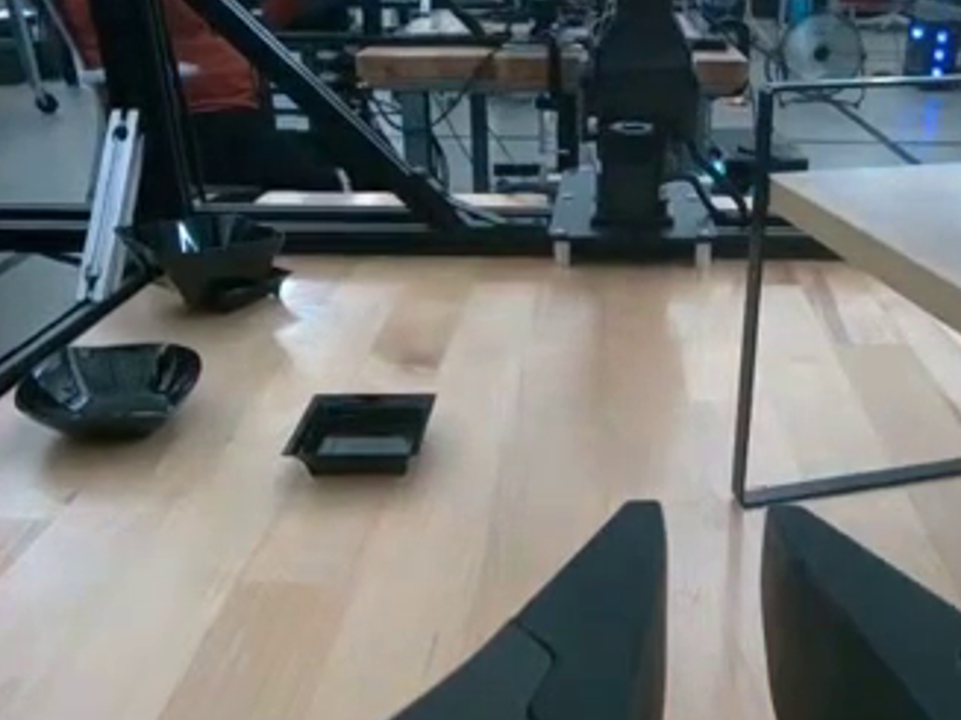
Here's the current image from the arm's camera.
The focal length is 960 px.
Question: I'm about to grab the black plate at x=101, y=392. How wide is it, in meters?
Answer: 0.090 m

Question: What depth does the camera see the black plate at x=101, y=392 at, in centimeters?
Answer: 53.5 cm

